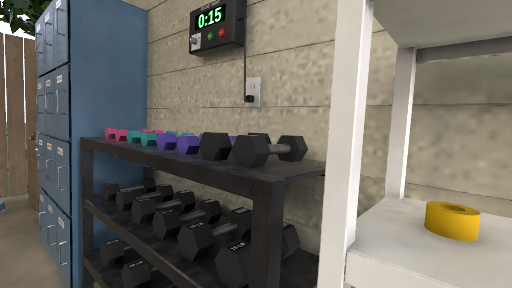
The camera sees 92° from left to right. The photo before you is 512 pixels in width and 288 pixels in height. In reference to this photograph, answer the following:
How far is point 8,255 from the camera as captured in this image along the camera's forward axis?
65.03 inches

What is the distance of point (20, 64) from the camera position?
8.985 feet

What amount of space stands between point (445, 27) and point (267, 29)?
61.1cm

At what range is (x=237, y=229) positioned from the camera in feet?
2.813

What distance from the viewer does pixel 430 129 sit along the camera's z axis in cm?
60.2

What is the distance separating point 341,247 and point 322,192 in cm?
49.0

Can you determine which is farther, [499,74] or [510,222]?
[499,74]

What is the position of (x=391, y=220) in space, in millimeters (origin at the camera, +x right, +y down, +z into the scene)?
(231, 131, 421)

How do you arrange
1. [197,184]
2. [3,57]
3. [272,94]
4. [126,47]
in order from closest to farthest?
[272,94] < [197,184] < [126,47] < [3,57]

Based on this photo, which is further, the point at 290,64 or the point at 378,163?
the point at 290,64

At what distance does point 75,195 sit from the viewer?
4.324ft

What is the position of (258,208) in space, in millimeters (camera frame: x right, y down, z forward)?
(5, 122, 466)

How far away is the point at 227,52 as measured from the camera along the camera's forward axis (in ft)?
3.490

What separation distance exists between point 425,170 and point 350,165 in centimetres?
43.0

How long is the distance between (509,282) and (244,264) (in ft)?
1.523

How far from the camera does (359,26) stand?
0.293 m

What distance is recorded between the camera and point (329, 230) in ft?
1.066

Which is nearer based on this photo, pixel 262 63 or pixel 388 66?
pixel 388 66

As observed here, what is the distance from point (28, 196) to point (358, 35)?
3567mm

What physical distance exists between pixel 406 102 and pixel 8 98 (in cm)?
373.7

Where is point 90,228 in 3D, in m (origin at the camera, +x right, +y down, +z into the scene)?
(-0.843, 0.430, 1.256)

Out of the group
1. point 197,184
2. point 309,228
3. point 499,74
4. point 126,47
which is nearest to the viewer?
point 499,74

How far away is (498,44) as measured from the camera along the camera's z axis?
462 millimetres
